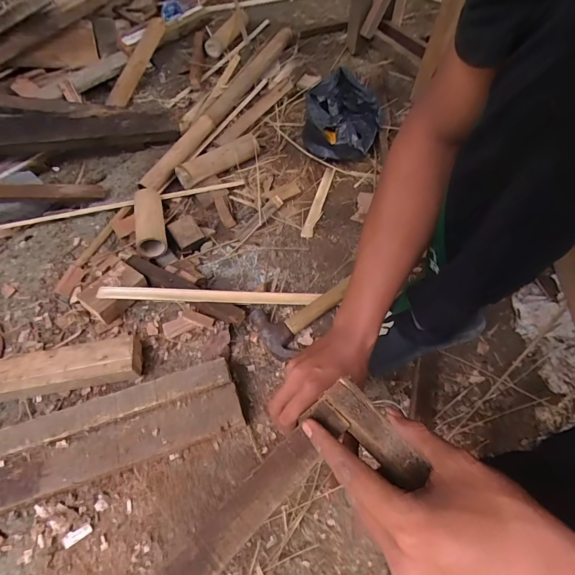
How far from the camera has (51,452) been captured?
1.600 ft

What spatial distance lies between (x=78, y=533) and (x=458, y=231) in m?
0.60

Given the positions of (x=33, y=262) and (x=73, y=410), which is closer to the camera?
(x=73, y=410)

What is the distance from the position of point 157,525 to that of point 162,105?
907mm

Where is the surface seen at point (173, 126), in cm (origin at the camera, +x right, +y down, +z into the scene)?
(-25.6, -35.9, 80.4)

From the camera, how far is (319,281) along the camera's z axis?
2.247 feet

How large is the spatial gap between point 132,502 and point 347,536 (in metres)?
0.30

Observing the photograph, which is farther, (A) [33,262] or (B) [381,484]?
(A) [33,262]

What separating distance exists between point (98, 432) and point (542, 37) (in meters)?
0.62

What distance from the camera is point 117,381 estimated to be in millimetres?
562

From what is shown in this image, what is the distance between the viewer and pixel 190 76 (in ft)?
3.23

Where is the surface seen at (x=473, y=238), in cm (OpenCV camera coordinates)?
(17.4, -4.6, 33.8)

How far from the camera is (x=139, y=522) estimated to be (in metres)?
0.49

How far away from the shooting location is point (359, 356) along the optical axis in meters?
0.41

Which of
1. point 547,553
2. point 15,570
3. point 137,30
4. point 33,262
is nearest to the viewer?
point 547,553

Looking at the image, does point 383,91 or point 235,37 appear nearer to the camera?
point 383,91

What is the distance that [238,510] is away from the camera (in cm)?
24.1

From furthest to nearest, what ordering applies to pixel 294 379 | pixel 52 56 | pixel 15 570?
pixel 52 56
pixel 15 570
pixel 294 379

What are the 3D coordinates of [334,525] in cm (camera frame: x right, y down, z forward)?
(6.3, 32.1, 48.6)

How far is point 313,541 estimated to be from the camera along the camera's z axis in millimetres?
476

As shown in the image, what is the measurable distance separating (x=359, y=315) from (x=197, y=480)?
1.109ft

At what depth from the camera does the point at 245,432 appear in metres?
0.55

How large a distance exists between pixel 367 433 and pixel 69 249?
67.7cm
